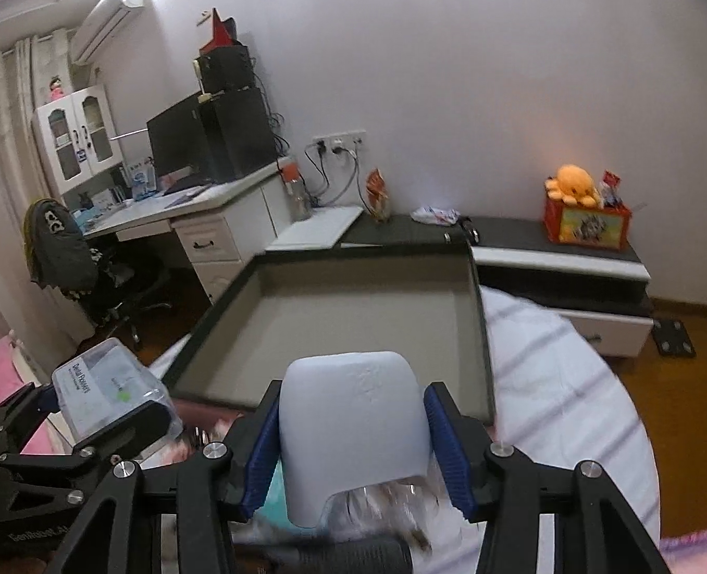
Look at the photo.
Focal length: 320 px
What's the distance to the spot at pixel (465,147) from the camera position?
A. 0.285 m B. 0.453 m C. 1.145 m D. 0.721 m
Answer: C.
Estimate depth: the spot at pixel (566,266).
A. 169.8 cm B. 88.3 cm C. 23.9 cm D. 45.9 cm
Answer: B.
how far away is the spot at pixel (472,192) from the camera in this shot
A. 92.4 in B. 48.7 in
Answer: B.
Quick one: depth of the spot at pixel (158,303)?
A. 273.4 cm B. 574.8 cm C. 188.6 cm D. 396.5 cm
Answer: C.
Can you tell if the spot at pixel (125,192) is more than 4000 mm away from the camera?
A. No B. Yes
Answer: A.
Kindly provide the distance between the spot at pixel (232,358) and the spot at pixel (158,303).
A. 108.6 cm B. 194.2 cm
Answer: B.
